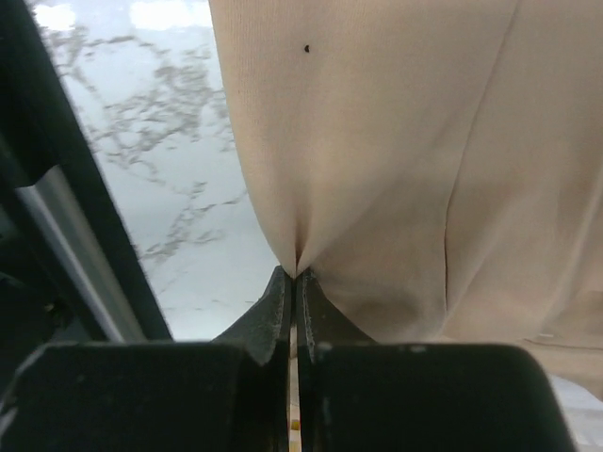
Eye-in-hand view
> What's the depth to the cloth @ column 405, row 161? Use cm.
The camera is 14.4 cm from the cloth @ column 405, row 161.
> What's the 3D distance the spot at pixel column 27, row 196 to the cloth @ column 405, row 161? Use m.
About 0.178 m.
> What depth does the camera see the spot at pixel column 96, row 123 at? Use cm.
The spot at pixel column 96, row 123 sits about 15.1 cm away.
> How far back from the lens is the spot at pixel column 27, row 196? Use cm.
17.8 cm or so.
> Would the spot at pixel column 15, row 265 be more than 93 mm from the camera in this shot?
Yep
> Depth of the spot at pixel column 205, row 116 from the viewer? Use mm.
Estimated at 142 mm.
